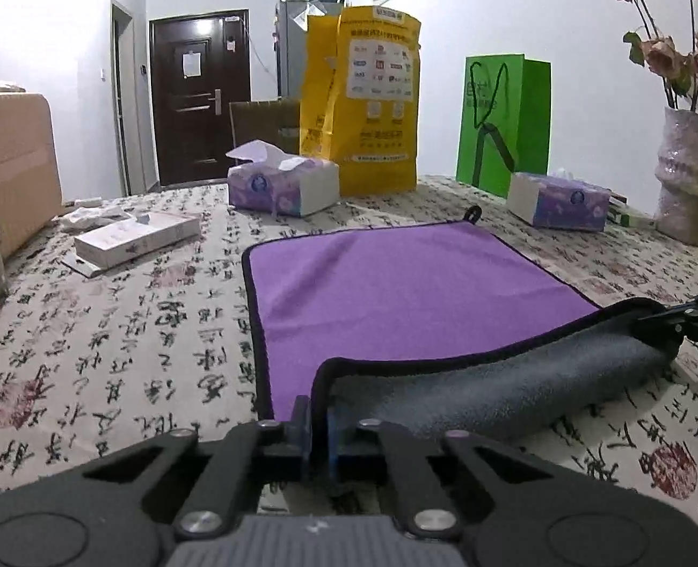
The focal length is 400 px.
Q1. How far off is the spot at pixel 174,289 from whoever took this picture?
A1. 0.326 m

Q2. Would you say the spot at pixel 326,62 sits under 0.3 m away from the camera? Reply YES or NO.
A2. NO

Q3. Please compute the straight-line distance between the spot at pixel 174,289 and the spot at pixel 586,370.
A3. 0.319 m

Q4. By how much does the camera's distance to the spot at pixel 586,370 exceed its distance to the spot at pixel 71,485?
A4. 0.143 m

Q5. Please report the distance between the lens and the spot at pixel 88,183.
A5. 2.311 m

Q6. Give me the range from the camera to the spot at pixel 94,88.
A6. 2.314 m

Q7. Let me know the depth of the spot at pixel 66,89.
A7. 1.973 m

Q8. I'm wondering how far the spot at pixel 71,485 is from the spot at pixel 326,62.
A8. 0.652 m

